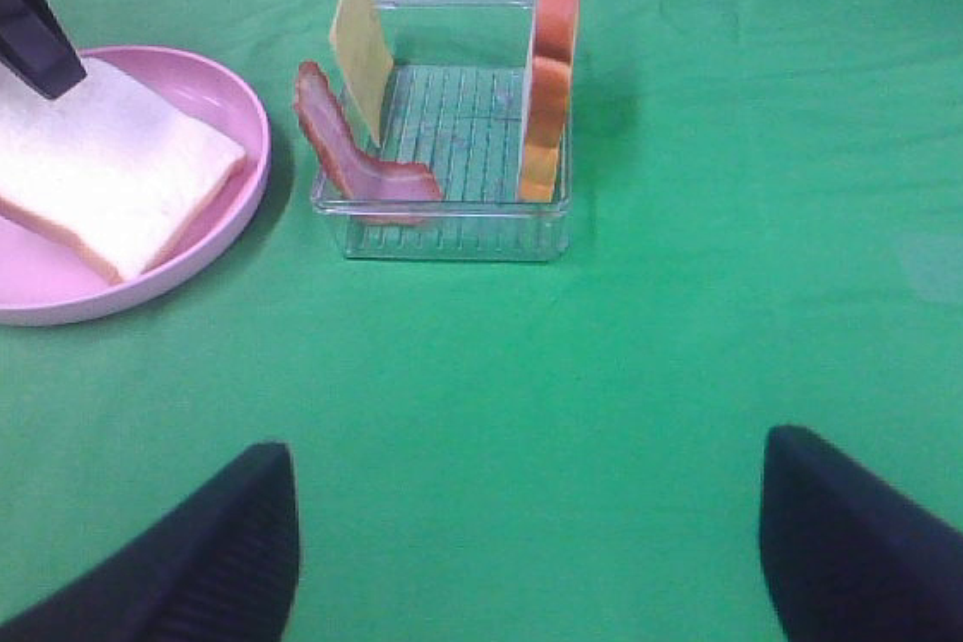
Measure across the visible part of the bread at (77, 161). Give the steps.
True size ≈ 10.7 cm
Edges: (35, 230), (130, 76)
Size in pixels = √((130 − 35)² + (230 − 76)²) = 181 px
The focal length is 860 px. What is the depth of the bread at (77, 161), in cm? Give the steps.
Depth = focal length × true size ÷ size in pixels = 860 × 10.7 ÷ 181 = 50.8 cm
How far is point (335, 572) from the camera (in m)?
0.36
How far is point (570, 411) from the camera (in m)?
0.41
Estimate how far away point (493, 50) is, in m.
0.60
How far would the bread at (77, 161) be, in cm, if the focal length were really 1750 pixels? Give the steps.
Depth = focal length × true size ÷ size in pixels = 1750 × 10.7 ÷ 181 = 103.5 cm
